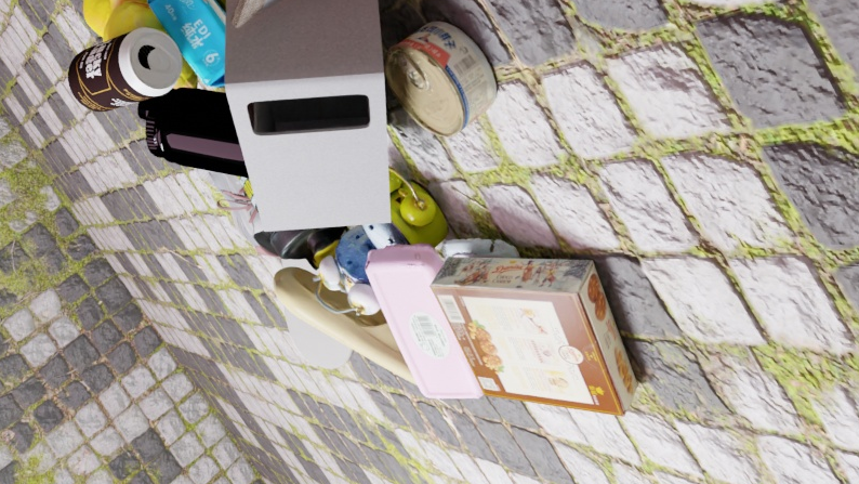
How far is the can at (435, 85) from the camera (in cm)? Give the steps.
Opposite edges: (410, 34), (470, 122)
True span ≈ 8.4 cm
Apparent span = √((470 - 410)² + (122 - 34)²) = 107 px
Focal length ≈ 990 px
Depth = focal length × true span / apparent span = 990 × 8.4 / 107 = 77.7 cm
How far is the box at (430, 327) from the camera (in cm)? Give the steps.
Opposite edges: (458, 239), (458, 399)
True span ≈ 15.4 cm
Apparent span = 399 - 239 = 160 px
Depth = focal length × true span / apparent span = 990 × 15.4 / 160 = 95.3 cm
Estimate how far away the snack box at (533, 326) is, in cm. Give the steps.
Opposite edges: (444, 261), (624, 412)
True span ≈ 20.5 cm
Apparent span = √((624 - 444)² + (412 - 261)²) = 235 px
Depth = focal length × true span / apparent span = 990 × 20.5 / 235 = 86.4 cm
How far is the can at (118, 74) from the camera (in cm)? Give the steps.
Opposite edges: (71, 92), (179, 50)
True span ≈ 12.1 cm
Apparent span = √((179 - 71)² + (92 - 50)²) = 116 px
Depth = focal length × true span / apparent span = 990 × 12.1 / 116 = 103.3 cm
